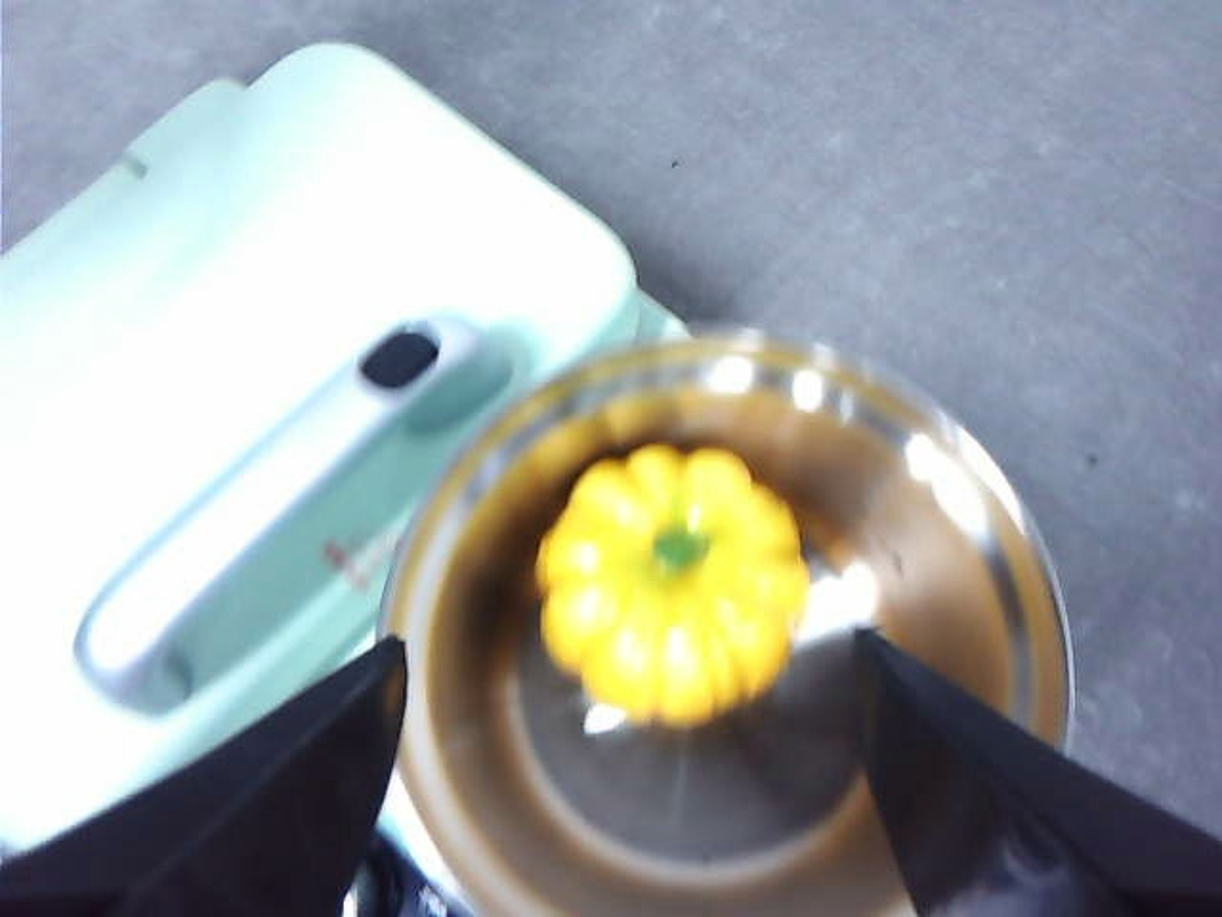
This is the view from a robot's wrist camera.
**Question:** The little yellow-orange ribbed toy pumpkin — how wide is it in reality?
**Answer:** 7.7 cm

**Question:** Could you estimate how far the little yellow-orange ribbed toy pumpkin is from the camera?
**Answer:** 23.3 cm

